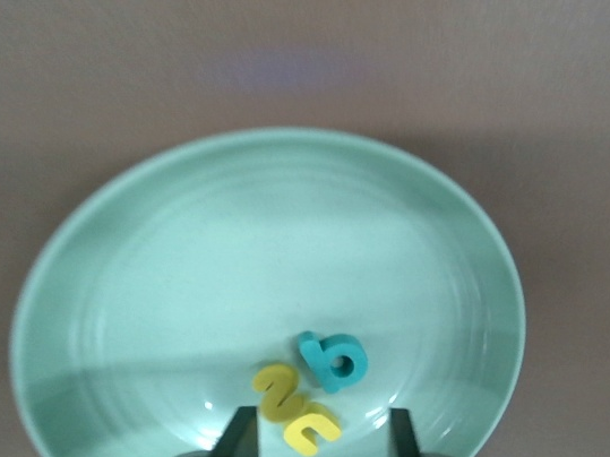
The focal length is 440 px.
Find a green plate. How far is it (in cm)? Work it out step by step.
Pixel: (240, 242)
Edge pixels: (47, 245), (500, 417)
Size in pixels = √((500 − 47)² + (417 − 245)²) = 485 px
Actual size ≈ 19.5 cm
Depth = focal length × actual size / size in pixels = 440 × 19.5 / 485 = 17.7 cm
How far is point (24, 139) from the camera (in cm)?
14.8
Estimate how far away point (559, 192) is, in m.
0.20
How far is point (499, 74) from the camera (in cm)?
17.1
